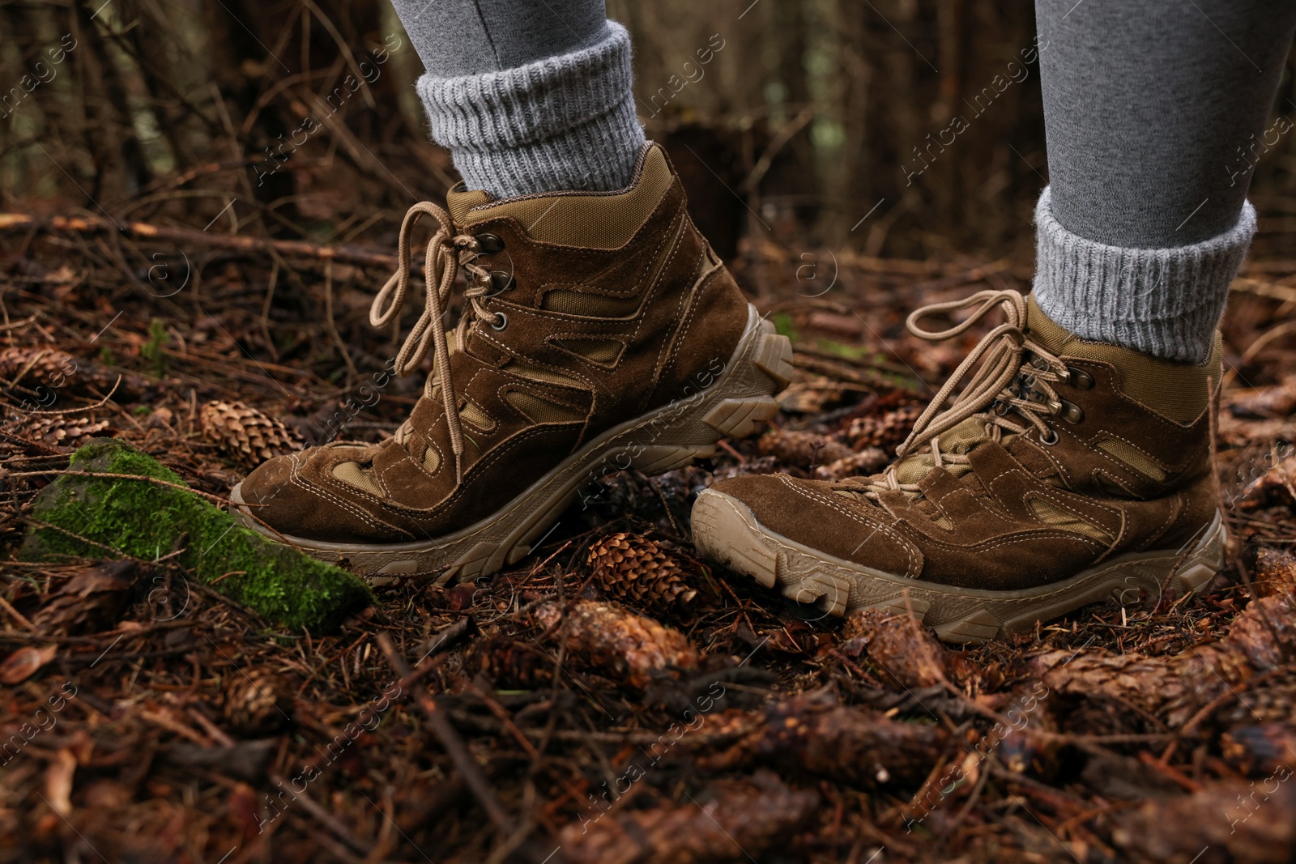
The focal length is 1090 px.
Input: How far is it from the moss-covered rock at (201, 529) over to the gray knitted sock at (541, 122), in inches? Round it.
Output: 9 inches
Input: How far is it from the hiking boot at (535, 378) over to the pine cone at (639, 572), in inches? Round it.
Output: 4 inches
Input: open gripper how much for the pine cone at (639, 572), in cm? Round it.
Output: 3 centimeters, roughly.
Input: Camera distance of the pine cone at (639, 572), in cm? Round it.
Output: I'd estimate 51 centimeters.
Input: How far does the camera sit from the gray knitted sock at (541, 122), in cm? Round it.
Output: That's 50 centimeters.
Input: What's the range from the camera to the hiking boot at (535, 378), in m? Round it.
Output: About 0.53 meters.
